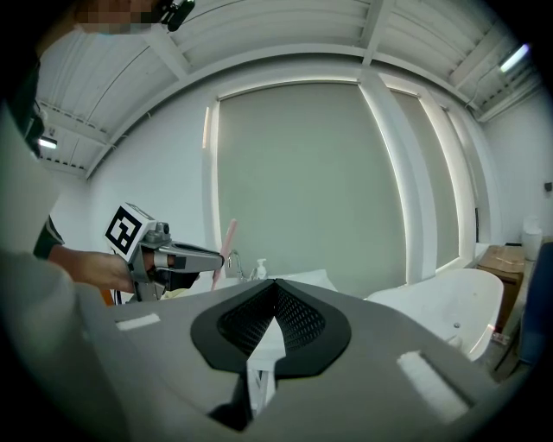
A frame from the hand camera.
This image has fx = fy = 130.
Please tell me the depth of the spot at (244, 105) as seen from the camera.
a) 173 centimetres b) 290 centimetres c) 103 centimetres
c)
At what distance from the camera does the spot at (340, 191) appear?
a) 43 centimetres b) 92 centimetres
b)
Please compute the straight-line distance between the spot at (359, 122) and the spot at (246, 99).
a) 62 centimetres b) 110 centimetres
b)
